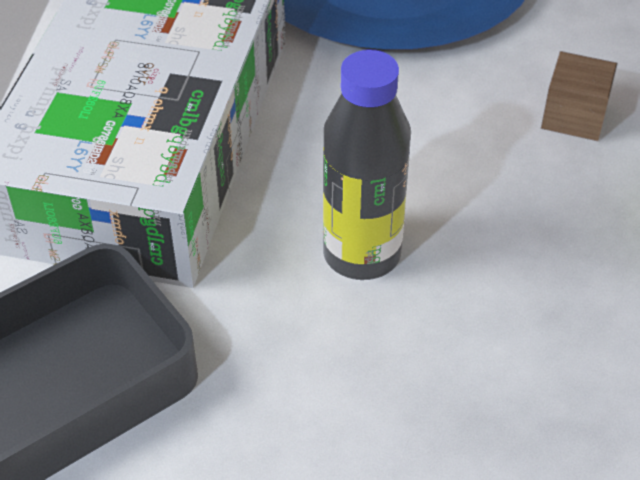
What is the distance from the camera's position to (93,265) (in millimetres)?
657

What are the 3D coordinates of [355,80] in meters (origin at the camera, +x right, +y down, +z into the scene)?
(0.018, -0.082, 0.583)

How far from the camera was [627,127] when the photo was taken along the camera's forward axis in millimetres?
769

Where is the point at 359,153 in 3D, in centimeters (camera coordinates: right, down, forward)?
(2.1, -4.6, 60.5)

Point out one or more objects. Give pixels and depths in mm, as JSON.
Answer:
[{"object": "bottle", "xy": [365, 169], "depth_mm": 611}]

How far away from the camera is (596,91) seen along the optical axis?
0.735m

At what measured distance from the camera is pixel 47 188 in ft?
2.096

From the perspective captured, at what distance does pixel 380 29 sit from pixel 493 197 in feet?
0.560

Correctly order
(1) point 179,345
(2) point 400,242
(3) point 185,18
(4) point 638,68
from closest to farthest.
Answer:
(1) point 179,345
(2) point 400,242
(3) point 185,18
(4) point 638,68

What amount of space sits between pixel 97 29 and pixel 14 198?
0.471 ft

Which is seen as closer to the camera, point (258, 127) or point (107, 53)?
point (107, 53)

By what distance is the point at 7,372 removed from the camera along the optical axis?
632 mm

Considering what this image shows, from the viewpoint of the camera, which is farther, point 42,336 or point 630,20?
point 630,20

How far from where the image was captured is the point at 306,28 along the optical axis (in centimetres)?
81.7

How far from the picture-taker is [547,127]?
0.764 meters

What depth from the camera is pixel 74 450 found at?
0.591m

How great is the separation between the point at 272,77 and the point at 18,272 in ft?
0.761

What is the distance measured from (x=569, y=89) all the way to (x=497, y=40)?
0.111 meters
